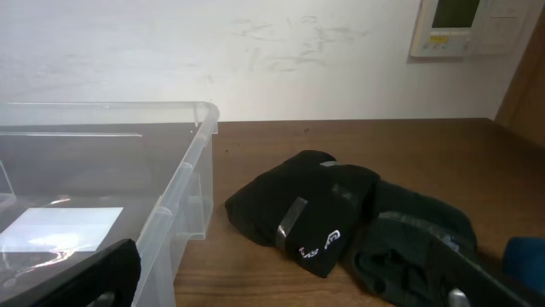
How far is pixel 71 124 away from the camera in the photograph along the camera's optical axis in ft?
1.09

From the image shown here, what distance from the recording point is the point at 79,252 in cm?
29.8

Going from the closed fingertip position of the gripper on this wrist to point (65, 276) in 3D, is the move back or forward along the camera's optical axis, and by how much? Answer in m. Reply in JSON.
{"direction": "back", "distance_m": 0.031}

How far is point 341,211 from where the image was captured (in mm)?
300

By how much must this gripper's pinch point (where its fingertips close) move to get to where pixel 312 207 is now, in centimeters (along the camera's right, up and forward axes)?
(4.6, -2.4, 20.3)

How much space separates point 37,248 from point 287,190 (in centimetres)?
28.5

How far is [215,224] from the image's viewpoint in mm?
345

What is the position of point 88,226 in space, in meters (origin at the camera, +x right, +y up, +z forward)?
(-0.220, -0.089, 0.331)

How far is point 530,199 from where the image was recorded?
1.285 ft

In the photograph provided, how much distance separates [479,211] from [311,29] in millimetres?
415

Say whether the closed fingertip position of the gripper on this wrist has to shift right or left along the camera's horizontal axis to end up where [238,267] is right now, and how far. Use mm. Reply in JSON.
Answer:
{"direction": "left", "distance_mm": 32}

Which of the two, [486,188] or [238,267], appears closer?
[238,267]

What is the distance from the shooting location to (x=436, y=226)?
294 mm

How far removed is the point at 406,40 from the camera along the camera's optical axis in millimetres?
555

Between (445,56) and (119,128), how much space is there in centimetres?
62.7

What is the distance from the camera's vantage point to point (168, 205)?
0.18m

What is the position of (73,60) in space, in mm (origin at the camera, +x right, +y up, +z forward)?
(-390, 182, 544)

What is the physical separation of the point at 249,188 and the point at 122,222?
0.16 metres

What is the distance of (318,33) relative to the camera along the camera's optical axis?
1.778 feet

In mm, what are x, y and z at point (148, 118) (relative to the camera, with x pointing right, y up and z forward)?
(-148, 41, 335)

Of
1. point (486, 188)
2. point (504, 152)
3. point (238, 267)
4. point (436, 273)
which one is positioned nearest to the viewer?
point (436, 273)

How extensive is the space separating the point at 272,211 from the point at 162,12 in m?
0.44

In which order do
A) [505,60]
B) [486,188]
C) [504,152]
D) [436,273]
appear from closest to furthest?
[436,273] → [486,188] → [504,152] → [505,60]

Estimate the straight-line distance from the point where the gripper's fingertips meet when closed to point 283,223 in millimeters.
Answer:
199

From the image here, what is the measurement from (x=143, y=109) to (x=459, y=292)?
342 mm

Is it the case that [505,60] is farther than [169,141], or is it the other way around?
[505,60]

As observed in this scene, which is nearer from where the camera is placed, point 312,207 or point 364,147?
point 312,207
